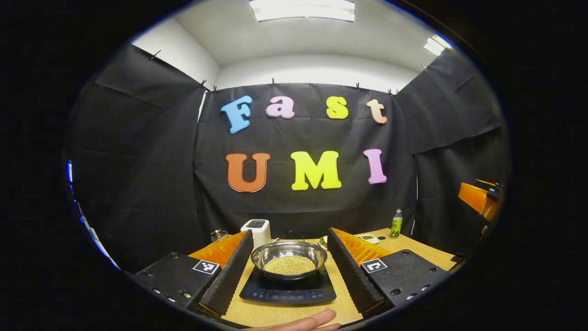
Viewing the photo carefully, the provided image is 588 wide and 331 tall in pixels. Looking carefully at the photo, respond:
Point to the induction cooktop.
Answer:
(288,290)

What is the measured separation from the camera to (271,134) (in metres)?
1.031

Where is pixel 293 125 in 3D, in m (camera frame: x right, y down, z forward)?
(0.004, -0.356, 1.045)

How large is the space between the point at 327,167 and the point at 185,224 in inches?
42.89

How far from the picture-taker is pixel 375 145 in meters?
1.004

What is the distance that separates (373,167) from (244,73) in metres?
2.123

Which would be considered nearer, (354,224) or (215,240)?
(215,240)

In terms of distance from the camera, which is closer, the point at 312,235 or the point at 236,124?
the point at 312,235

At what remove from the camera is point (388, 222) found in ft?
2.742

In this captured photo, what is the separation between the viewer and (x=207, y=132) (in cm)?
100.0

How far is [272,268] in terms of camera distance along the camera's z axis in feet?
1.329

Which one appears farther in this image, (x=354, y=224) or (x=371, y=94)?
(x=371, y=94)

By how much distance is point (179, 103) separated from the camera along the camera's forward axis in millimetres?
775

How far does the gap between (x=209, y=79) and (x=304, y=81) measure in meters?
1.392

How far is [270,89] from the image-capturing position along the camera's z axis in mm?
1103

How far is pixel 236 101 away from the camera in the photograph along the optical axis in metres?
1.060

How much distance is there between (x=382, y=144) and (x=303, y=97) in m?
0.771

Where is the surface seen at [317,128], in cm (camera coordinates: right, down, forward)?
(18.1, -33.0, 104.5)
